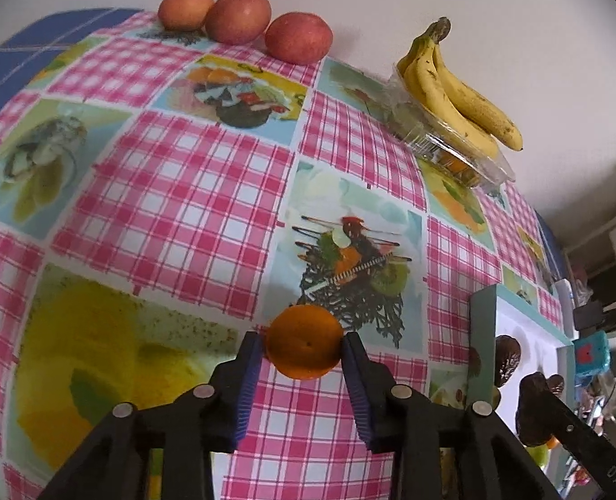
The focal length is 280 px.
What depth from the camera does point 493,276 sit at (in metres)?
0.240

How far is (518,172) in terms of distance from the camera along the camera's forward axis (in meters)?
0.417

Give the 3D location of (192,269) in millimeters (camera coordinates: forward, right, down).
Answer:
(132, -59, 9)

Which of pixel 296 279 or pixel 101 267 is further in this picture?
pixel 296 279

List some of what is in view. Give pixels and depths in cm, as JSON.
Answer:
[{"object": "small orange mandarin", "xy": [304, 342], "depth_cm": 10.9}]

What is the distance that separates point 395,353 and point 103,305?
169mm

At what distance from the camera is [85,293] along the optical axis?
0.334 ft

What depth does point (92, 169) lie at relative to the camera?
12.8 cm

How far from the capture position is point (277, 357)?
0.363 ft

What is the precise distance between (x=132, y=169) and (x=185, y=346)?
0.111m

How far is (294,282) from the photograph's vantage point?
153mm

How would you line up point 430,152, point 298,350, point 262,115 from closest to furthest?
point 298,350 → point 262,115 → point 430,152

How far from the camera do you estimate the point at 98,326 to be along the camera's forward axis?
9.9 centimetres

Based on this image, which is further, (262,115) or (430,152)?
(430,152)

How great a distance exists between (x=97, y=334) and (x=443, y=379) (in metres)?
0.217

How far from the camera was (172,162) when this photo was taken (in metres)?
0.153

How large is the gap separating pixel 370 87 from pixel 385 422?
38.2 centimetres

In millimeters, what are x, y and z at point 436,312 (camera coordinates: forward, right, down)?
(191, 99, 46)
